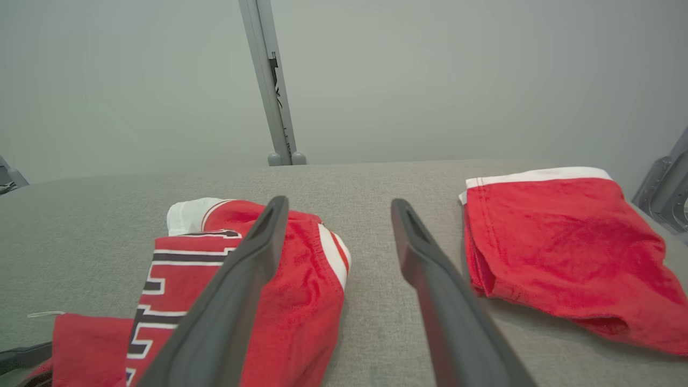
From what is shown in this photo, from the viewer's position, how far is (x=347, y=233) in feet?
0.91

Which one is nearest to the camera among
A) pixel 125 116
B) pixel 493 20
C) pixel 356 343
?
pixel 356 343

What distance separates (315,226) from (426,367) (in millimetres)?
122

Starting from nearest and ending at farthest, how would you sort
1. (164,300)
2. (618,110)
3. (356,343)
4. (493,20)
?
(164,300) → (356,343) → (493,20) → (618,110)

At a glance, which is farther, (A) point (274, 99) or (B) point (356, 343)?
(A) point (274, 99)

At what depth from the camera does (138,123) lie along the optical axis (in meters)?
0.72

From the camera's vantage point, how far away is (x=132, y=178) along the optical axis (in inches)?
17.71

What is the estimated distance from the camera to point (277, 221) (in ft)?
0.30

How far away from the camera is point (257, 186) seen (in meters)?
0.38

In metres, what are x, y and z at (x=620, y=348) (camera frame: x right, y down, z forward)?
(0.193, 0.109, 0.166)

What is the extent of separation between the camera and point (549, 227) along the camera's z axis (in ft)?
0.70

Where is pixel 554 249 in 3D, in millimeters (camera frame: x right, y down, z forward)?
(170, 48, 203)

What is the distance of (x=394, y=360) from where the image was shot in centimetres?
17.7

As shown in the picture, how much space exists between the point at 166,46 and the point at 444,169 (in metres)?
0.67

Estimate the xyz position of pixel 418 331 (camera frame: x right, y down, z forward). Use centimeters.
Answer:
(5.7, 10.4, 19.1)

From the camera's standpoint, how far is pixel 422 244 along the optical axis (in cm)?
8.1

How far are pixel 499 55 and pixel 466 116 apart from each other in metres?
0.14

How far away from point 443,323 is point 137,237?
0.35 meters

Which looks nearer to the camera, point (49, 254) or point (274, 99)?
point (49, 254)

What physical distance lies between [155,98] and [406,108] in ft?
2.12

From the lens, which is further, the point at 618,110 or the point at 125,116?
the point at 125,116

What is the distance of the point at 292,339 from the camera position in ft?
0.48

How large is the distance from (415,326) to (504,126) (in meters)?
0.62
